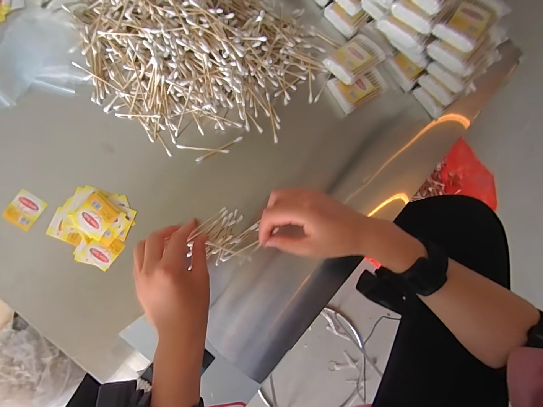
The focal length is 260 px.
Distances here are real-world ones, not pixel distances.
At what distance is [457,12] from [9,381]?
1.176 meters

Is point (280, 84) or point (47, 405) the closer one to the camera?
point (280, 84)

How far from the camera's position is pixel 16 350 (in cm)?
67.3

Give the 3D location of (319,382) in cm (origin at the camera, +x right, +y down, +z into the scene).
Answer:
(15.1, 56.8, 81.3)

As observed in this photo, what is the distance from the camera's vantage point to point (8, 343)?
0.670 m

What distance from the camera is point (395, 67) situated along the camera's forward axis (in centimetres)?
38.6

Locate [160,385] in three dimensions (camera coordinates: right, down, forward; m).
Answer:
(-0.109, 0.178, 0.250)

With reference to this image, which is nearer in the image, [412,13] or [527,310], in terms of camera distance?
[527,310]

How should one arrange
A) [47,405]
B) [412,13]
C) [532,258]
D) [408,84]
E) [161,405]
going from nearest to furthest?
[161,405], [412,13], [408,84], [47,405], [532,258]

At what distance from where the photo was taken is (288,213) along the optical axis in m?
0.269

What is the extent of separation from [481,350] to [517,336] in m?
0.041

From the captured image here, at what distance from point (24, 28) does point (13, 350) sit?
2.571 ft

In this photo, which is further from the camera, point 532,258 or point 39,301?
point 532,258

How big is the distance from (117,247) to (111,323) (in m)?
0.129

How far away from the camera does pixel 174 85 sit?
33.0cm

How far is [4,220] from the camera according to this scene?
33.5 cm

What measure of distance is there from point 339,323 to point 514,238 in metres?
0.960

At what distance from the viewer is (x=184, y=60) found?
0.326 metres

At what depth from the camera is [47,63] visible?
0.336m

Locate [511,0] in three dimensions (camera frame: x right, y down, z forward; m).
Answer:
(0.831, -0.704, 0.886)

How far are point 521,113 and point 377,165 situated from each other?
95.4cm

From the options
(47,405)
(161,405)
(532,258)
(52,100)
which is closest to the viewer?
(161,405)

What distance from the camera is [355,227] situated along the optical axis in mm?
273
